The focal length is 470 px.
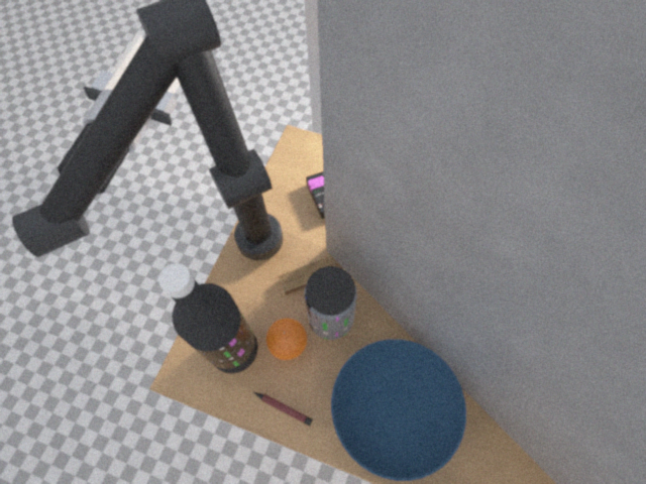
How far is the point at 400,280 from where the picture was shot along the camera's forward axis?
0.615 m

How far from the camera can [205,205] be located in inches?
65.51

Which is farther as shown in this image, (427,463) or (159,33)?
(427,463)

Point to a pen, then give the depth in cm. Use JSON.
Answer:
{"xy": [285, 408], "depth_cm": 67.6}

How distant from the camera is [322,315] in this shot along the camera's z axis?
622 mm

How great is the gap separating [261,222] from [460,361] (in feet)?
1.139

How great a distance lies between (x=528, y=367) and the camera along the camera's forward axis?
48.5 cm

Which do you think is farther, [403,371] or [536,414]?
[403,371]

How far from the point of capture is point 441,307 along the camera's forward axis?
0.562m

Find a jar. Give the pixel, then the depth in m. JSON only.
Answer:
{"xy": [330, 301], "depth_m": 0.612}

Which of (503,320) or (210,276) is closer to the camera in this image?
(503,320)

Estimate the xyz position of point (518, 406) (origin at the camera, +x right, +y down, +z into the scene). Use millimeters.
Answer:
(238, 201, 572)

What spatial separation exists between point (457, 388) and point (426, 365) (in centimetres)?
5.5

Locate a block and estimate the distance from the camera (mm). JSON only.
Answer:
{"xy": [301, 275], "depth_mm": 758}

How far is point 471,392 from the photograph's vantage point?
67.3cm

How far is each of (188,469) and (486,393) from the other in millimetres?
987

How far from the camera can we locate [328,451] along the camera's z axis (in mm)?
660

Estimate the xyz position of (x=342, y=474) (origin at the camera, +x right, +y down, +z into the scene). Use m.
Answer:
(0.054, 0.637, 1.283)

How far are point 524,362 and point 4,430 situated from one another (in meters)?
1.480

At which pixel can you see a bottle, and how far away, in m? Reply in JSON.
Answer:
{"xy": [209, 321], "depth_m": 0.523}

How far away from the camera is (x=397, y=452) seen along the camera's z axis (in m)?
0.650
